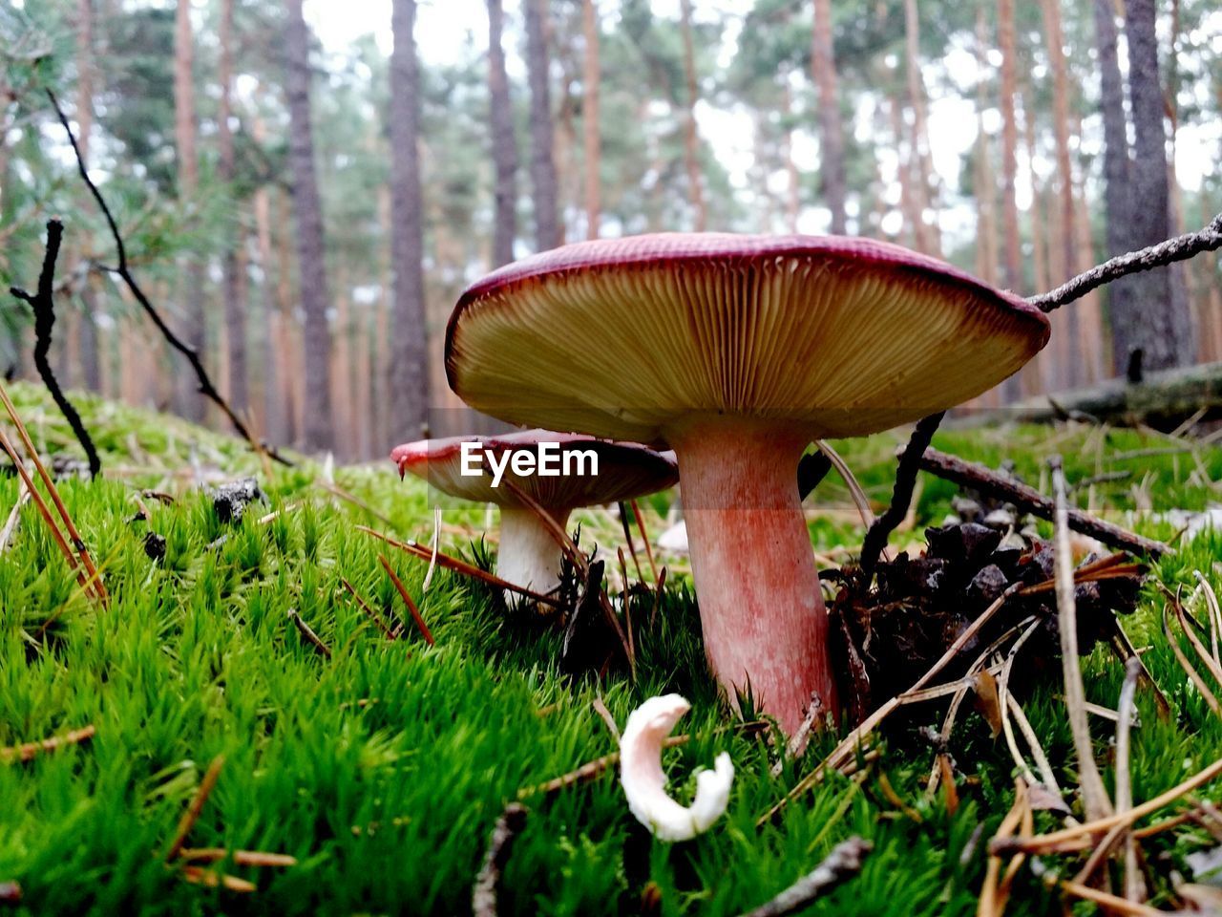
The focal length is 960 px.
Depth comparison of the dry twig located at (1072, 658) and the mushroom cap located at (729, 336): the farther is the mushroom cap.
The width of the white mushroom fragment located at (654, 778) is 1.5 centimeters.
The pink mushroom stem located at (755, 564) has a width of 2.4 centimeters.
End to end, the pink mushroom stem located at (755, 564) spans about 6.4 centimeters.
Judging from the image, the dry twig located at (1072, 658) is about 4.8 centimeters long.
